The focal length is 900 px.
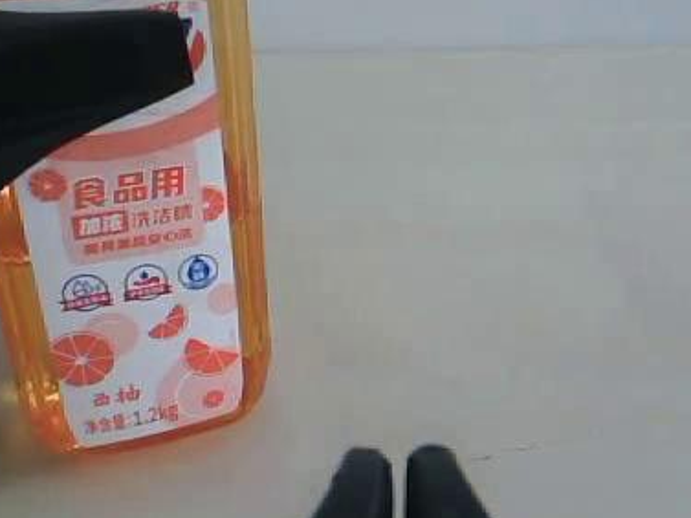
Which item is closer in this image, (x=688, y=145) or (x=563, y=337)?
(x=563, y=337)

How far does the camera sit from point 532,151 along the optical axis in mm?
531

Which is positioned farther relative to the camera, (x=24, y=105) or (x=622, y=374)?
(x=622, y=374)

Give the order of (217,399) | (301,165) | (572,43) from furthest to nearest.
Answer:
1. (572,43)
2. (301,165)
3. (217,399)

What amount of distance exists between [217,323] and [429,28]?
39.5 cm

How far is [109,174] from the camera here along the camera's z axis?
281 millimetres

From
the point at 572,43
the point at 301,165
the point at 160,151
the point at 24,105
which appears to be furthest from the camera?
the point at 572,43

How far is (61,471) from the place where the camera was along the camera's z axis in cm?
33.8

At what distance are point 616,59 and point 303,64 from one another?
0.738ft

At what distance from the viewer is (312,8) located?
0.644 m

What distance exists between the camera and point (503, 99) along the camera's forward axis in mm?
592

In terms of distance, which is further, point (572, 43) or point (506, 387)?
point (572, 43)

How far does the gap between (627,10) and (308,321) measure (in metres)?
0.382

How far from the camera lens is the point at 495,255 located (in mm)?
442

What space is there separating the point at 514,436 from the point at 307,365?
9.2 cm

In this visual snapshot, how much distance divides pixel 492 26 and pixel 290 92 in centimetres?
15.8

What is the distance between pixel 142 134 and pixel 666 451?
8.58 inches

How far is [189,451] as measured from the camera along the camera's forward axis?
342 mm

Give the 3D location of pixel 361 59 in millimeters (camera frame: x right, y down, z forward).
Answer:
(12, -144, 652)

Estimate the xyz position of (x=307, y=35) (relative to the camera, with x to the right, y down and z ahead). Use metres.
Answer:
(-0.027, -0.161, 0.656)

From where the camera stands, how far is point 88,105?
0.808 ft

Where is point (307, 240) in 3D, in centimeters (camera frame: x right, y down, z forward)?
(-1.9, -0.9, 45.9)

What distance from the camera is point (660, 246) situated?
1.457 ft
